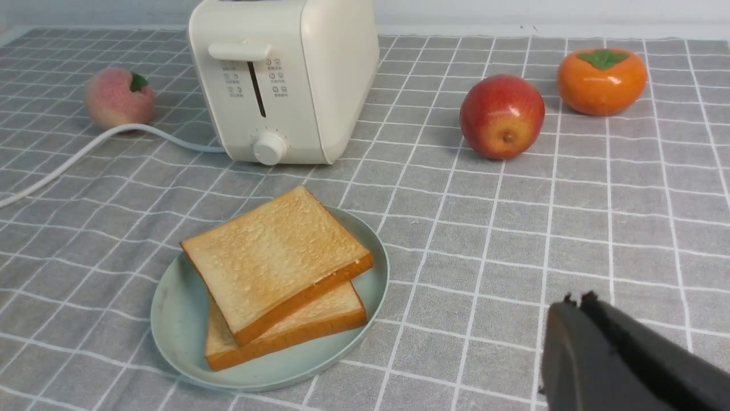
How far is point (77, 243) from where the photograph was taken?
0.495 meters

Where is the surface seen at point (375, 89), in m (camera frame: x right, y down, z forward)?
(-0.001, -0.161, 0.667)

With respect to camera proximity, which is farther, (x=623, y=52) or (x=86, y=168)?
(x=86, y=168)

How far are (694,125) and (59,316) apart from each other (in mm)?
624

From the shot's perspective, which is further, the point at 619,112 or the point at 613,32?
the point at 613,32

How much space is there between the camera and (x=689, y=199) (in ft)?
1.478

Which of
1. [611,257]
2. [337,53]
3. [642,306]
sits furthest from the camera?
[337,53]

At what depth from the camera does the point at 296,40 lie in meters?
0.438

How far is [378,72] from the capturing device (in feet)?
2.303

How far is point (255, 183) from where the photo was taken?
0.542 metres

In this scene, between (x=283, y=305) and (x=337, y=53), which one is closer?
(x=283, y=305)

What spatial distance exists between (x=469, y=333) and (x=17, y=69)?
88.7cm

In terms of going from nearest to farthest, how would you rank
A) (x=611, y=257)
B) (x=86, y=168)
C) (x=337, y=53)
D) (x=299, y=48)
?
(x=611, y=257)
(x=299, y=48)
(x=337, y=53)
(x=86, y=168)

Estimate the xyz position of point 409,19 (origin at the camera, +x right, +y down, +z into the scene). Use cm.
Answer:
(5.2, -30.1, 79.7)

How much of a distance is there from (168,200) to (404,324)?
0.292 m

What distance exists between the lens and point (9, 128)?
0.703m

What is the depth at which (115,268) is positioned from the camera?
470 mm

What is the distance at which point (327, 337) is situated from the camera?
38.2cm

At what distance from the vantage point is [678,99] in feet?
1.865

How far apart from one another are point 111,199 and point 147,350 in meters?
0.216

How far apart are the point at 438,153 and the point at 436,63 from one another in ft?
0.674

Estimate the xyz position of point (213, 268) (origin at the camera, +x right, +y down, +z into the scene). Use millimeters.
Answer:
(-129, 42, 409)

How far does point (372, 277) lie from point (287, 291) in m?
0.072
